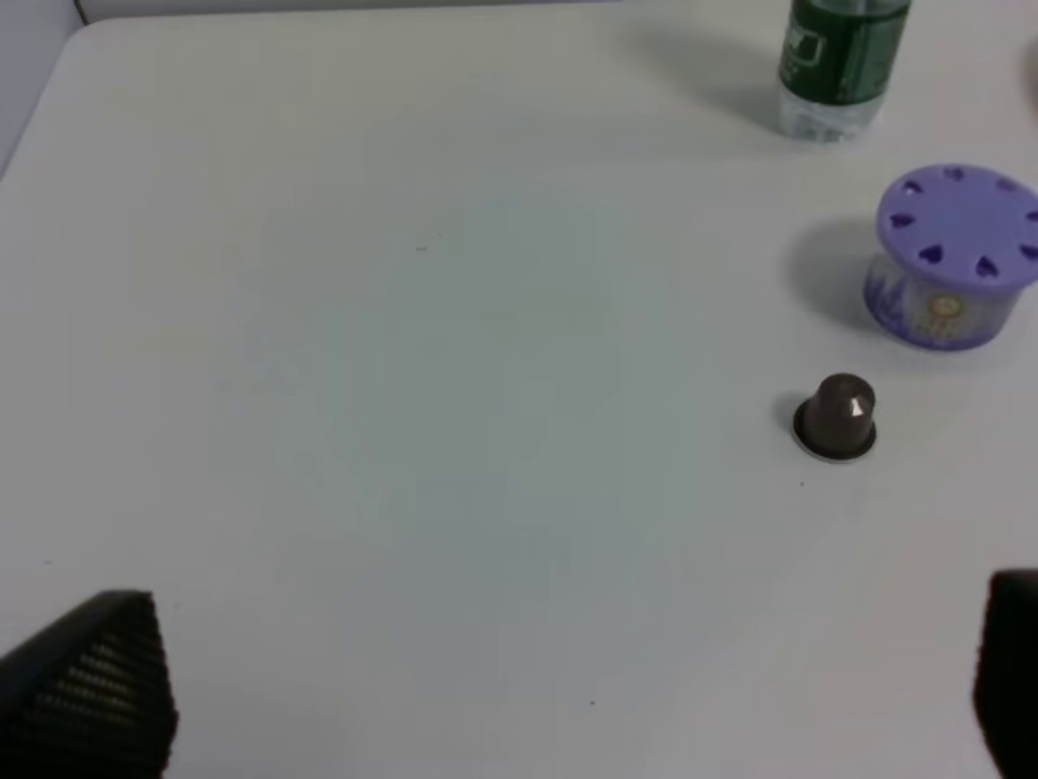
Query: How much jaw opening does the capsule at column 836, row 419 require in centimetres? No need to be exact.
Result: Approximately 3 centimetres
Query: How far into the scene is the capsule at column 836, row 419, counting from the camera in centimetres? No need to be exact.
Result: Approximately 42 centimetres
